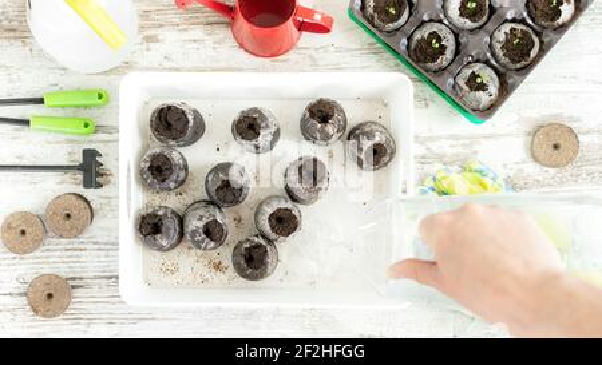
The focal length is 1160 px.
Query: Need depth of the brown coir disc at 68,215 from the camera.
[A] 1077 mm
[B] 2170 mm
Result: [A]
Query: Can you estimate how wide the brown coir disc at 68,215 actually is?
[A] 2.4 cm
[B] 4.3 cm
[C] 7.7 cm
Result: [B]
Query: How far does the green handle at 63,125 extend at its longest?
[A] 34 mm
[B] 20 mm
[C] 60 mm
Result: [C]
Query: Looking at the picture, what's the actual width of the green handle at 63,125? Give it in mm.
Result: 15 mm.
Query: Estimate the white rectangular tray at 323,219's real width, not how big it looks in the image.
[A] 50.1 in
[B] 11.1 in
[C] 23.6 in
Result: [B]
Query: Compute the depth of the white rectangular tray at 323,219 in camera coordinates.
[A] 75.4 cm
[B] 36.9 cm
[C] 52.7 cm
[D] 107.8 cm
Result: [D]
